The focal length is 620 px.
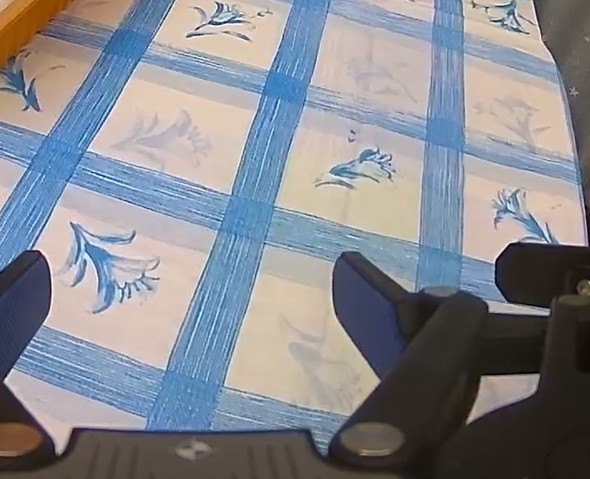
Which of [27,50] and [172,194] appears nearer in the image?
[172,194]

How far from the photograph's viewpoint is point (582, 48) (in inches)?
40.54

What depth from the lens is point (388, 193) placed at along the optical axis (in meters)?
0.382

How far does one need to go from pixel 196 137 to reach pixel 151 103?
0.040 metres

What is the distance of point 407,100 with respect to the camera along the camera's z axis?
1.418ft

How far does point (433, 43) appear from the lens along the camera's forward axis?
18.67 inches

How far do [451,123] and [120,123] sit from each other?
230mm

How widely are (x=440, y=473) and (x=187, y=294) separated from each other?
266 millimetres

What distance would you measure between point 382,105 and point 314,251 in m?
0.134

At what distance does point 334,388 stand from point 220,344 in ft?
0.203

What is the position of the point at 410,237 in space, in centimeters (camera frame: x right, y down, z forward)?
(6.9, 0.0, 36.8)

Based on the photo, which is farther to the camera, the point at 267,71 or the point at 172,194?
the point at 267,71

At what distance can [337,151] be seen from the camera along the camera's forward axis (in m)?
0.392

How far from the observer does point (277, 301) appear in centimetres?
32.8

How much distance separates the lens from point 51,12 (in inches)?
15.23

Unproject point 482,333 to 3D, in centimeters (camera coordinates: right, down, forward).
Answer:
(3.0, 1.6, 9.5)

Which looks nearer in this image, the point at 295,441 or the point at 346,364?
the point at 295,441

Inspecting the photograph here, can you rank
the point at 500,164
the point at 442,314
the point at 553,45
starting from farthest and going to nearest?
1. the point at 553,45
2. the point at 500,164
3. the point at 442,314

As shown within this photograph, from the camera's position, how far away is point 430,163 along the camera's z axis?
404 millimetres

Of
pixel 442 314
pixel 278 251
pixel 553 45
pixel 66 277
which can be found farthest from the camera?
pixel 553 45

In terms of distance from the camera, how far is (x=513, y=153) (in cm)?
42.5

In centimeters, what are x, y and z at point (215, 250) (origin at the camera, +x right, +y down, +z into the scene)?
(-4.3, 0.6, 33.6)

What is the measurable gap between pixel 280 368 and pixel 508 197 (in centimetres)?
19.8
